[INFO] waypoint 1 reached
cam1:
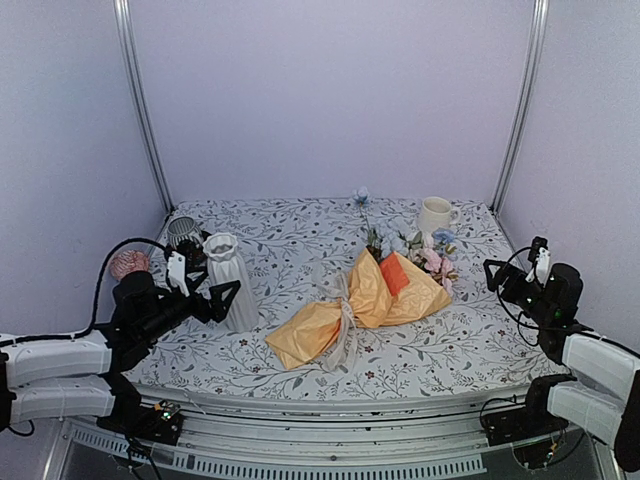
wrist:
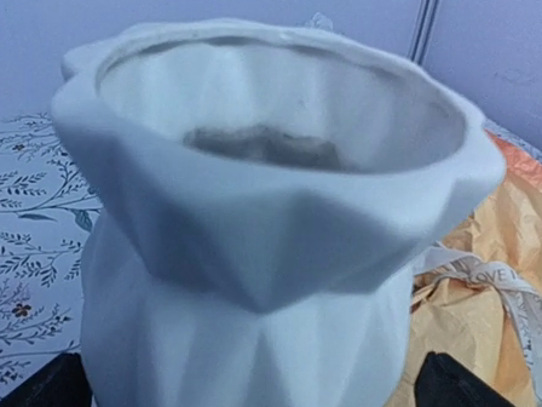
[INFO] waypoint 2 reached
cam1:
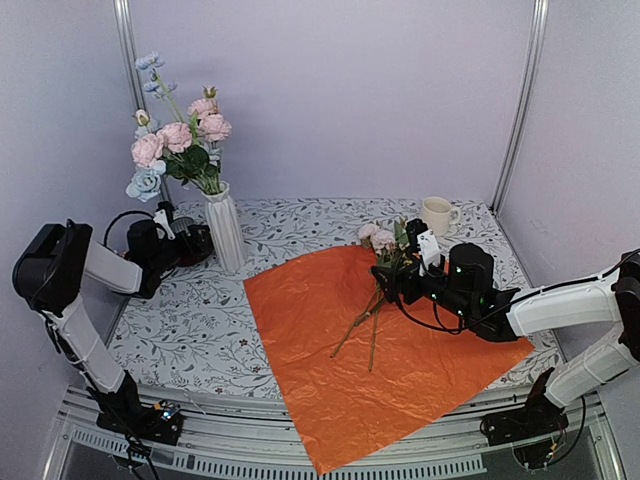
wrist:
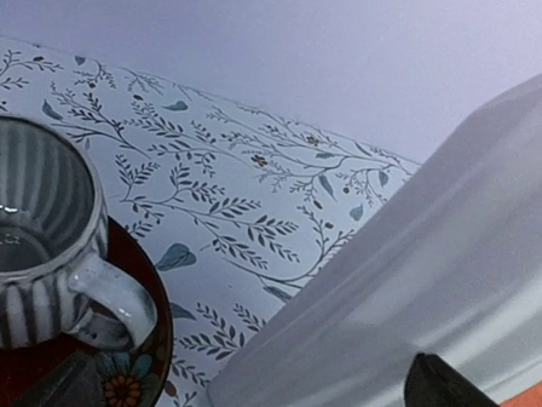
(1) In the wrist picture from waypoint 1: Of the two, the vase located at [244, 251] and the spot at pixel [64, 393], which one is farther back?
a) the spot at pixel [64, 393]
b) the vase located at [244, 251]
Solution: a)
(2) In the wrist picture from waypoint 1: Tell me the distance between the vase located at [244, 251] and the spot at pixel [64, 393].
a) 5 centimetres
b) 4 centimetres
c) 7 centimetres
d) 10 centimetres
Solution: c)
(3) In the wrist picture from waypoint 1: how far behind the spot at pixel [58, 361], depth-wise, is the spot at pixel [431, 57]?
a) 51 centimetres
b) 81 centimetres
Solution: b)
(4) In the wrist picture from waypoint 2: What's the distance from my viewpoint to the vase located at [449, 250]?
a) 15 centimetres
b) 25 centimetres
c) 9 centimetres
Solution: c)
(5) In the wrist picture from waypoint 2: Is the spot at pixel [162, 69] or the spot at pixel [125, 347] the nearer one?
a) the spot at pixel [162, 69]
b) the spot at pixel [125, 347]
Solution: b)
